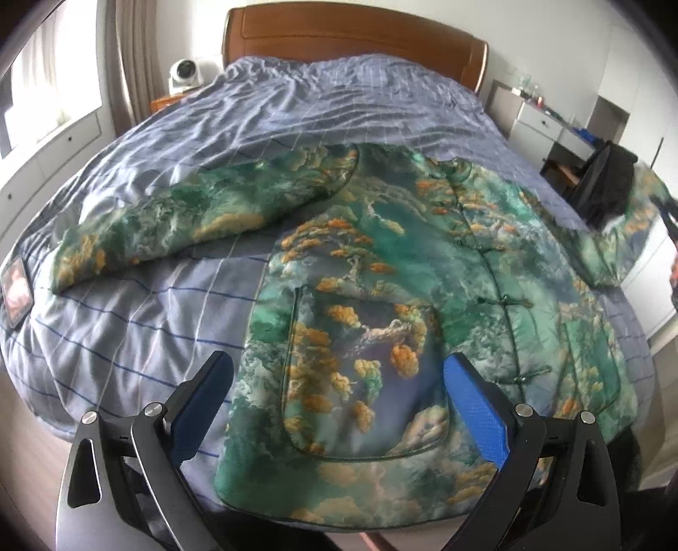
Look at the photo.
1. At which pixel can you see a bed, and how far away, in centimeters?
[296, 109], 70.7 centimeters
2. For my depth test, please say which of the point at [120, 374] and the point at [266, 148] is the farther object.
The point at [266, 148]
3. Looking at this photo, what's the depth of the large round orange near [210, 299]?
I don't see a large round orange.
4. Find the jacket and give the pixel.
[423, 305]
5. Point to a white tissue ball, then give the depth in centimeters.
I don't see a white tissue ball.
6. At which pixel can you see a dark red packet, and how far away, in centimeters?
This photo doesn't show any dark red packet.
